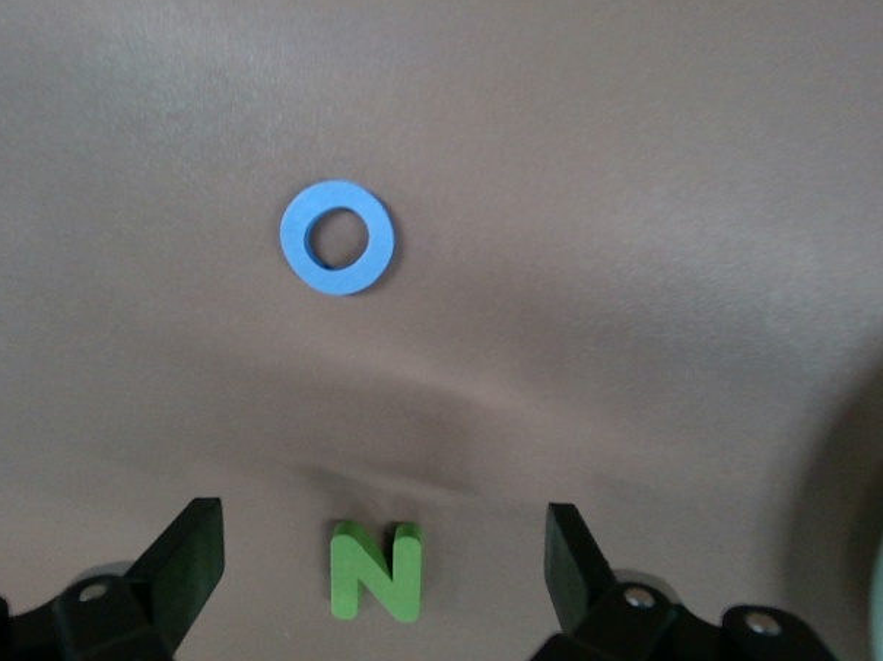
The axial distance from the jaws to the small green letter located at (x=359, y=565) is 0.8 inches.
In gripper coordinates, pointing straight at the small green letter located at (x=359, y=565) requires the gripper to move down.
